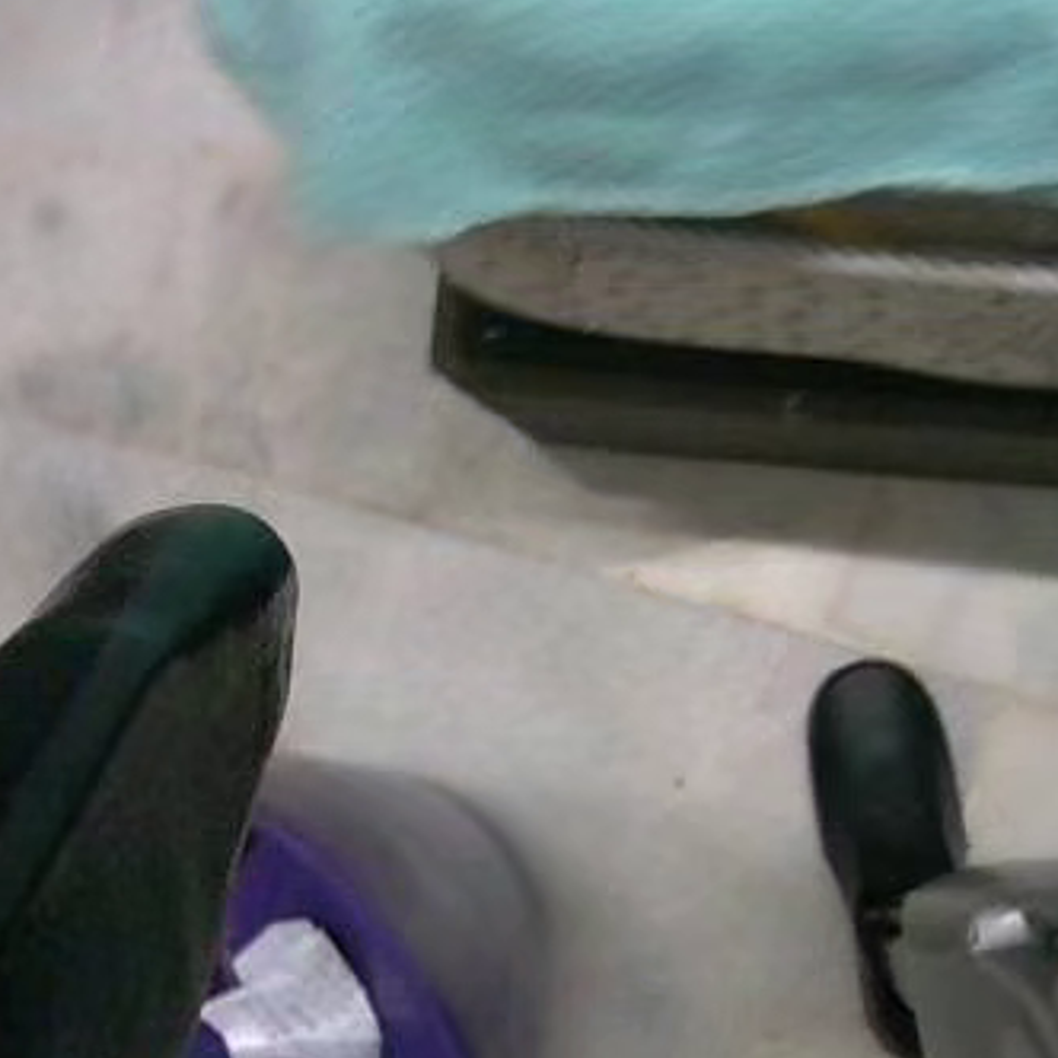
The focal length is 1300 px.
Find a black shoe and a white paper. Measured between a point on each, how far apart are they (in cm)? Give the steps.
Black shoe: pixel (887, 811), depth ≈ 58.2 cm
White paper: pixel (301, 1027), depth ≈ 62.7 cm
Gap in the image plane ≈ 29.6 cm
Depth gap = 62.7 - 58.2 = 4.5 cm
Straight-line distance = √(gap in the image plane² + depth gap²) = √(29.6² + 4.5²) = 29.9 cm
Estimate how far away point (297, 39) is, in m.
0.26
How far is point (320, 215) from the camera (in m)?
0.28
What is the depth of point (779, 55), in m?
0.24
